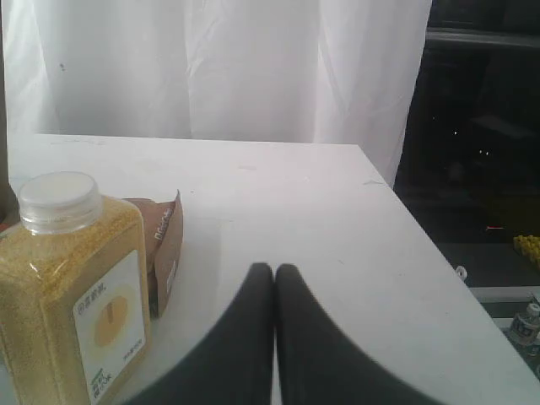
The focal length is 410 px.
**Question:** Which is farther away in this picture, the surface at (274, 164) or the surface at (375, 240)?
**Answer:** surface at (274, 164)

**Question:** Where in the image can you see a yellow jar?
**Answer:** (72, 288)

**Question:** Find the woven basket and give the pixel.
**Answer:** No woven basket in view

